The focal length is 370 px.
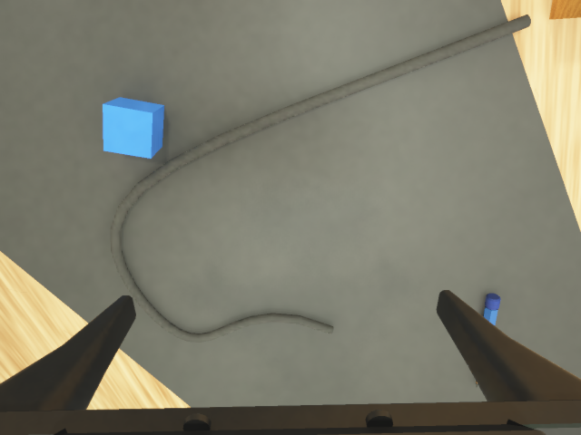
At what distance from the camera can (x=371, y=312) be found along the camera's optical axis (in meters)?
0.276

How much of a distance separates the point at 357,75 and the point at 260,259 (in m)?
0.129

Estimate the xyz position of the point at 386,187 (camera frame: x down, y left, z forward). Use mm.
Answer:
(-19, -60, 233)

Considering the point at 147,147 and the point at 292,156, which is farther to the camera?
the point at 292,156

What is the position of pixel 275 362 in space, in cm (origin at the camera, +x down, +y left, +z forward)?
(11.4, 1.2, 29.3)

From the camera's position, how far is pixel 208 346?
0.282 m

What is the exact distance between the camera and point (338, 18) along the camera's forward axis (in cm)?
19.1

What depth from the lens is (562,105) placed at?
21.9cm

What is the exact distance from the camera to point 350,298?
27.0 cm

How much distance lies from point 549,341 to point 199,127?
1.026 ft

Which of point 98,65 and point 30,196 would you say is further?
point 30,196

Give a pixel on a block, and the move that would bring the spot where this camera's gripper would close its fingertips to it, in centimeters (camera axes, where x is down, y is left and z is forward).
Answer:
[132, 127], offset (-7.3, 7.7, 6.6)

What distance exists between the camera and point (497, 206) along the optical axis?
244mm

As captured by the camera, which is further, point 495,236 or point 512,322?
point 512,322

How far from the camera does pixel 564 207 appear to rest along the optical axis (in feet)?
0.812

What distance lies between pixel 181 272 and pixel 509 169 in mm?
221

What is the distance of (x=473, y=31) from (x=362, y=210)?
115 millimetres

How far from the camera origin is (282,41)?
19.4cm
